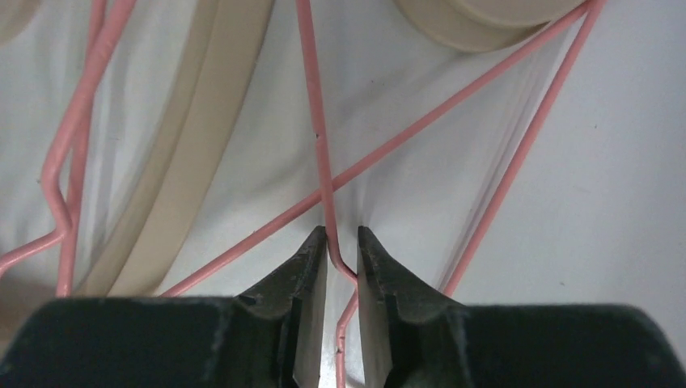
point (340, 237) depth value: 15.7 centimetres
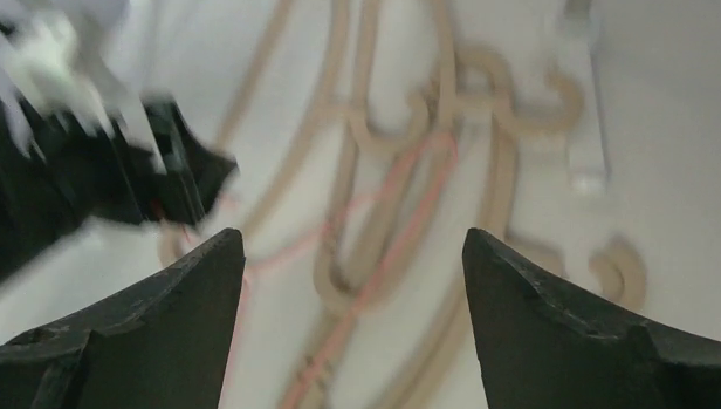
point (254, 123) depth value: 55.6 centimetres
